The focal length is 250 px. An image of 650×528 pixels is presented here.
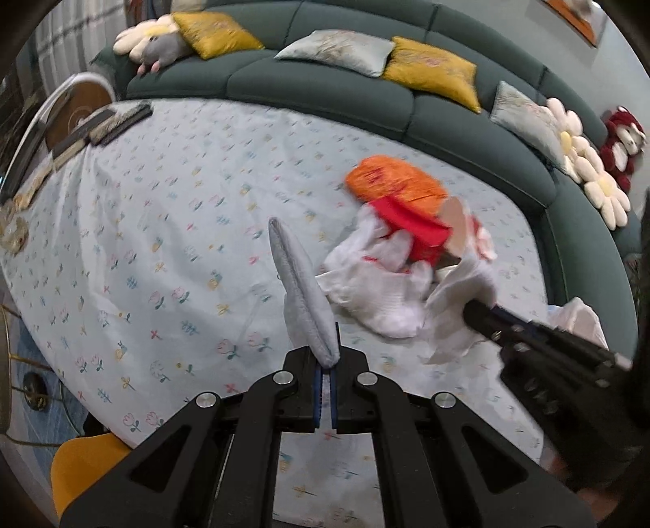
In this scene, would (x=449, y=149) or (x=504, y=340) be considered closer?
(x=504, y=340)

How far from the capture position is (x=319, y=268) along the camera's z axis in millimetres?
274

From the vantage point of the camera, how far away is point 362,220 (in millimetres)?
272

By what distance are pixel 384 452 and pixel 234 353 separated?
195 mm

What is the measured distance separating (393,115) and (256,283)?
77.0 centimetres

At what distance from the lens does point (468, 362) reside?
9.39 inches

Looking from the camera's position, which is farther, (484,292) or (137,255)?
(137,255)

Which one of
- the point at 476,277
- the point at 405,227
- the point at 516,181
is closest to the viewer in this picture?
the point at 476,277

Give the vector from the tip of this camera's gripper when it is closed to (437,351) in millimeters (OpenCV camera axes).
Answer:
(86, 33, 40)

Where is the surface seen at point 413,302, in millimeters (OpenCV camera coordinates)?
(98, 43, 264)

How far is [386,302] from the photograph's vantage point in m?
0.246

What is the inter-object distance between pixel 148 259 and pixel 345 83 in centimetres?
83.3

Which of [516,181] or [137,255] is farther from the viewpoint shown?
[516,181]

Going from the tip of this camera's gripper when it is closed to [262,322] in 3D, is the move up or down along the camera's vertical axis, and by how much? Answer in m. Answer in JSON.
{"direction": "down", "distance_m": 0.022}

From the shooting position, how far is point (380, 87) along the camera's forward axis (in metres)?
0.732

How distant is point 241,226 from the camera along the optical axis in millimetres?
286

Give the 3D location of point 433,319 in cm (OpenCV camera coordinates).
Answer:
(7.5, 3.9, 16.0)

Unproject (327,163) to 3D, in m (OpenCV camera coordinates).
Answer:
(0.002, -0.157, 0.371)

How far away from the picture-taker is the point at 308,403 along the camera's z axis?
0.240ft

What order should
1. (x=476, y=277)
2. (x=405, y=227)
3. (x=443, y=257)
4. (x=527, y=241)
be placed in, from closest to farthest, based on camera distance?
(x=476, y=277) < (x=405, y=227) < (x=443, y=257) < (x=527, y=241)

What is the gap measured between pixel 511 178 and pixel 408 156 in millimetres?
636

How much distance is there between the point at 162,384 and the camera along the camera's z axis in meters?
0.180

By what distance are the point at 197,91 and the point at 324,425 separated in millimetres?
1155

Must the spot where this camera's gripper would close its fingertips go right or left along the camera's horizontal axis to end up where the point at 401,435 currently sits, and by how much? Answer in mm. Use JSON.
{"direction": "right", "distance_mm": 21}

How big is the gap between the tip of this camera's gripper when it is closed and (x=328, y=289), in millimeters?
118

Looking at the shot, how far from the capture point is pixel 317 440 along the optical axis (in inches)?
7.21

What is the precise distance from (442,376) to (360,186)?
259mm
